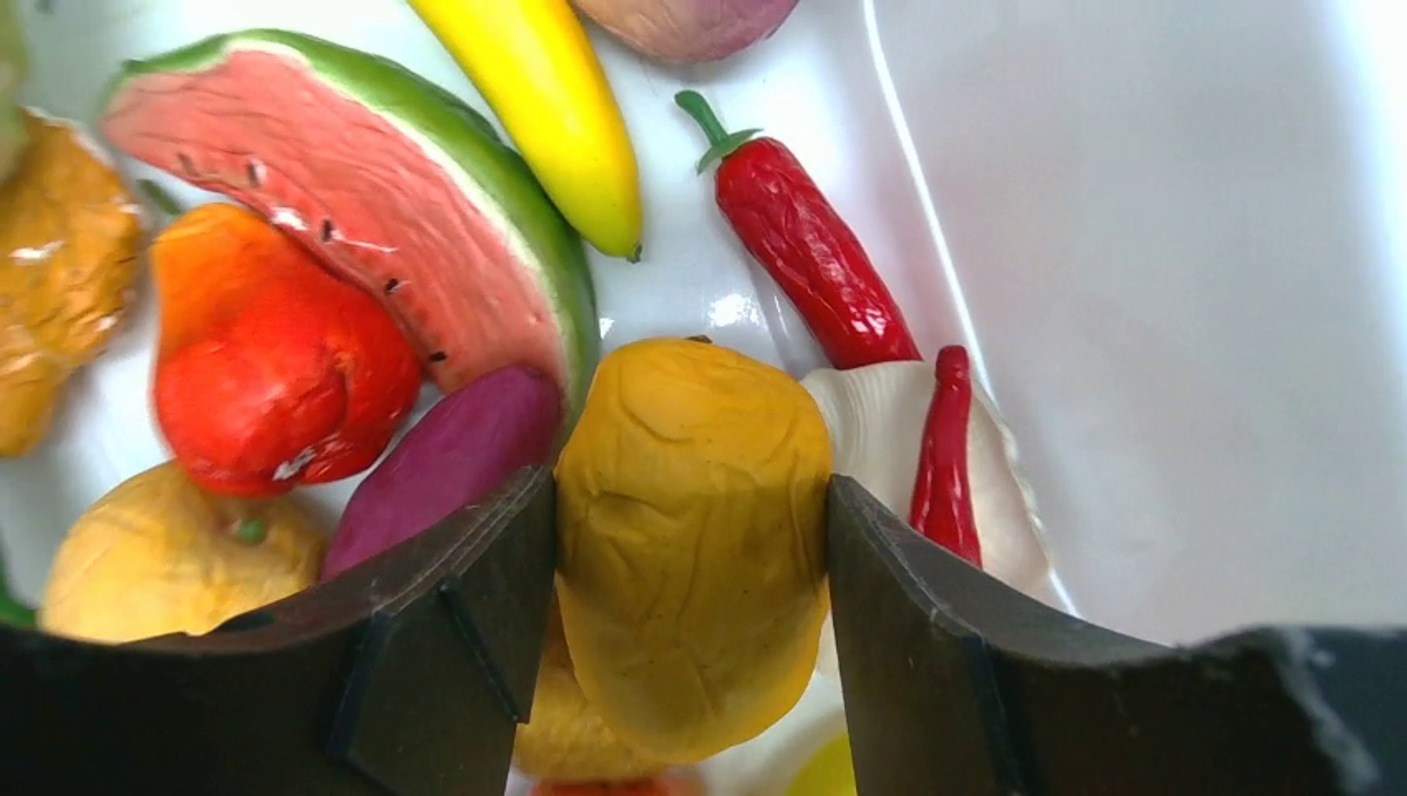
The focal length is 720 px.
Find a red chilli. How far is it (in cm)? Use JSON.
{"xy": [798, 239], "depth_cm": 18.8}
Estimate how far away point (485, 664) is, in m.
0.100
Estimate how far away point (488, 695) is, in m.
0.103
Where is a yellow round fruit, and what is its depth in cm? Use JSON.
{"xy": [178, 554], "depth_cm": 16.3}
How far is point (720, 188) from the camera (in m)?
0.195
